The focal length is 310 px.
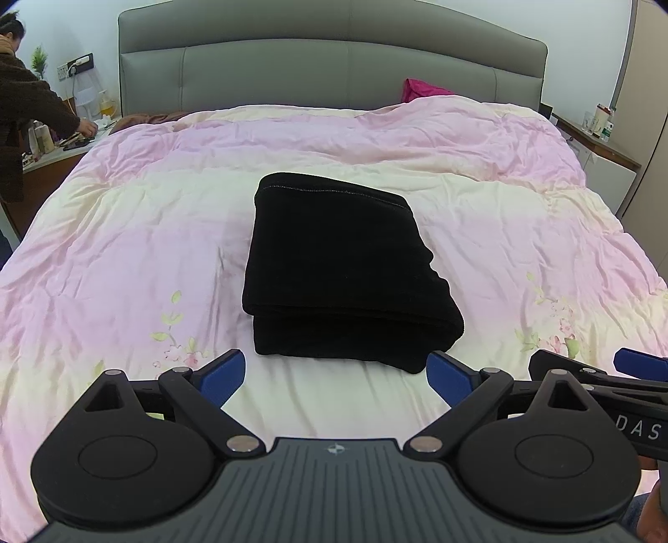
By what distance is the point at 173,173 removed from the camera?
60.4cm

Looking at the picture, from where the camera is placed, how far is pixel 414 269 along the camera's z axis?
0.37m

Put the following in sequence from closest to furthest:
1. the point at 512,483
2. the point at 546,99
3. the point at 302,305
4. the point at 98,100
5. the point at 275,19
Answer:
the point at 512,483 < the point at 302,305 < the point at 275,19 < the point at 98,100 < the point at 546,99

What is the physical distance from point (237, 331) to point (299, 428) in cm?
14.3

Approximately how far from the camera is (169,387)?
80 mm

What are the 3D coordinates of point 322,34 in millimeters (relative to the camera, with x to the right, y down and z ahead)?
(-46, -893, 877)

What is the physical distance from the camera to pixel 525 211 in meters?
0.61

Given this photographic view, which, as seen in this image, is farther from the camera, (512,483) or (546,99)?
(546,99)

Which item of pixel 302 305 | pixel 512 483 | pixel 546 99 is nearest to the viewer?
pixel 512 483

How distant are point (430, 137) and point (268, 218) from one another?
1.841 feet

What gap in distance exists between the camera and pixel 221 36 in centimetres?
82.7

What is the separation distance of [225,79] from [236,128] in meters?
0.38

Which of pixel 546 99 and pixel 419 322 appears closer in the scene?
pixel 419 322

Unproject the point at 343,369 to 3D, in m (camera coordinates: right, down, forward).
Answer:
(0.010, 0.106, 0.348)

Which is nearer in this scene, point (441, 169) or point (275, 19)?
point (441, 169)

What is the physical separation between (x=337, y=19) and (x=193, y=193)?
2.908 feet

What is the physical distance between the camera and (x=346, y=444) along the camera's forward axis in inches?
2.38

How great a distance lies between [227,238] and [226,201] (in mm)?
100

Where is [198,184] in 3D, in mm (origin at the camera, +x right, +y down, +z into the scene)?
(-282, -192, 576)

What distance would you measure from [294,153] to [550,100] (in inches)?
57.56

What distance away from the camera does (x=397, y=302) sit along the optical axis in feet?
1.08

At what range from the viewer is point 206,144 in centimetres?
68.7

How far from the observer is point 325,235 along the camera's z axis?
36.7 centimetres
